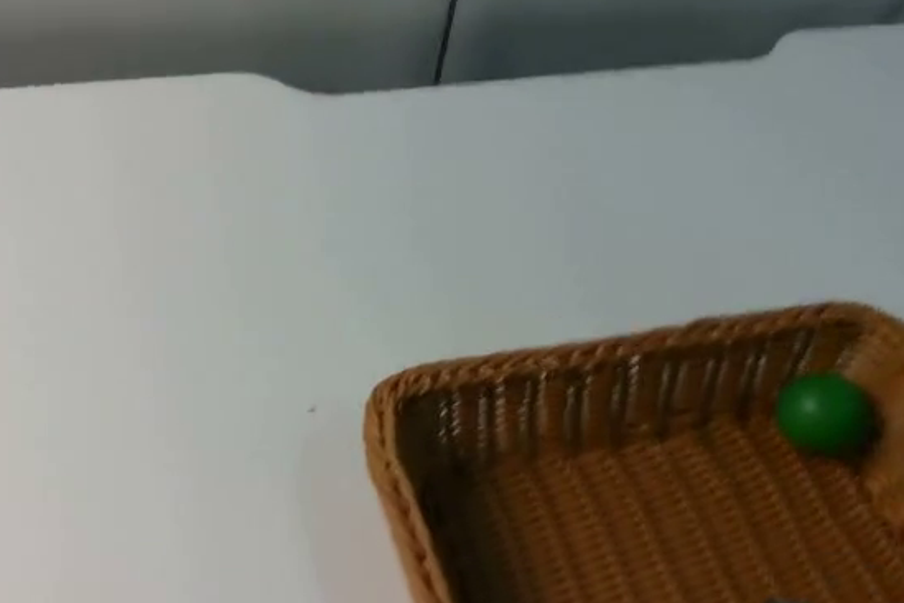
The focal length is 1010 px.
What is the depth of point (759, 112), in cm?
72.4
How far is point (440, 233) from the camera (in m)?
0.618
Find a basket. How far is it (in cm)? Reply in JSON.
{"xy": [587, 495], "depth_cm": 50.2}
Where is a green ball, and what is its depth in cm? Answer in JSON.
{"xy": [825, 416], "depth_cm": 50.9}
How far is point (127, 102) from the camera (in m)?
0.656
